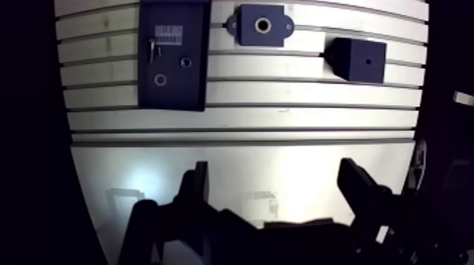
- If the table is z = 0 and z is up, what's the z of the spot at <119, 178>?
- ~0 cm
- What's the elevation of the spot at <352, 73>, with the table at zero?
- ~7 cm
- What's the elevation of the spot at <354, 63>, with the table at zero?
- ~7 cm
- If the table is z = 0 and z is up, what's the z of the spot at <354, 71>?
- ~7 cm
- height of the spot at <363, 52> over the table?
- ~7 cm
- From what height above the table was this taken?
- ~50 cm
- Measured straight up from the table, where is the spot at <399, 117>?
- ~0 cm
